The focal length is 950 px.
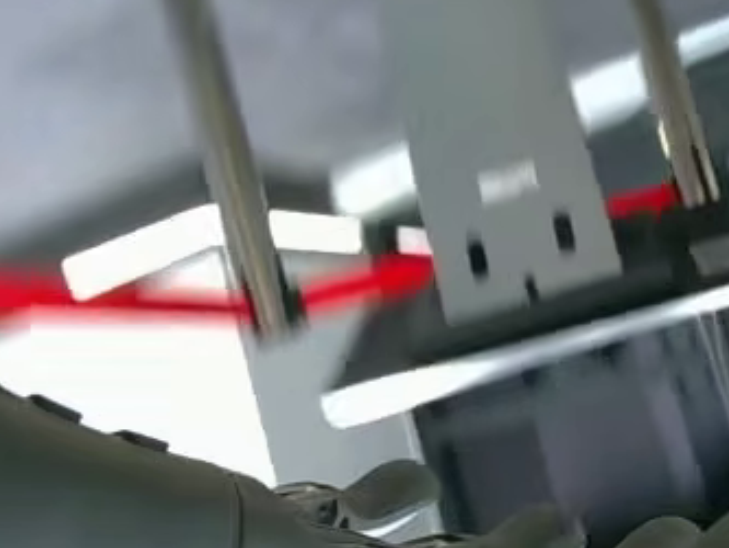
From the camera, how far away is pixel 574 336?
92.2 centimetres

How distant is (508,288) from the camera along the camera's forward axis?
0.992 m

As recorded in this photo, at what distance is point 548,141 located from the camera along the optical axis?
1012 millimetres

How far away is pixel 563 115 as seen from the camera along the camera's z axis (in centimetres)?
101.3
